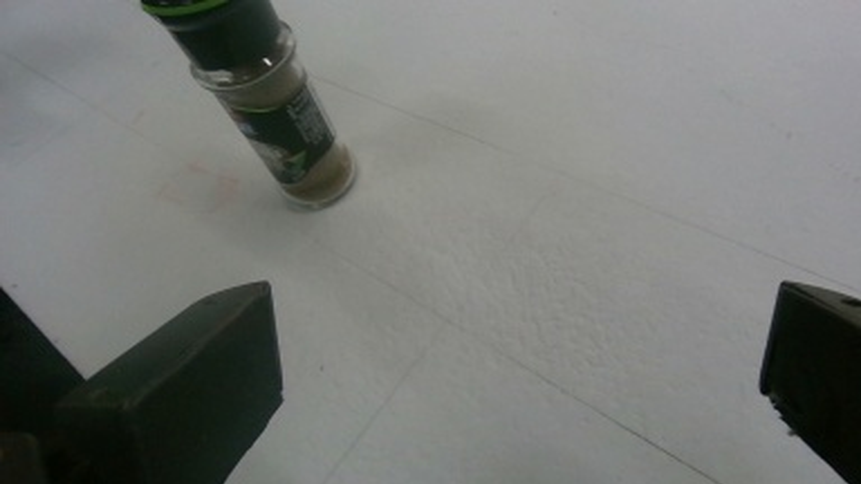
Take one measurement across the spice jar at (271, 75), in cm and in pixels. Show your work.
Actual size ≈ 3.7 cm
Opposite edges: (224, 111), (298, 56)
Size in pixels = √((298 - 224)² + (111 - 56)²) = 92 px
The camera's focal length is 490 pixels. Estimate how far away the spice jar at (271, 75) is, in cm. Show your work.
Distance = focal length · actual size / size in pixels = 490 · 3.7 / 92 = 19.7 cm
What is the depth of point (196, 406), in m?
0.065
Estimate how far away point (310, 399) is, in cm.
19.4
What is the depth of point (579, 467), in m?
0.166
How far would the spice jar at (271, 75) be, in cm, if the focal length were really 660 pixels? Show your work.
Distance = focal length · actual size / size in pixels = 660 · 3.7 / 92 = 26.5 cm
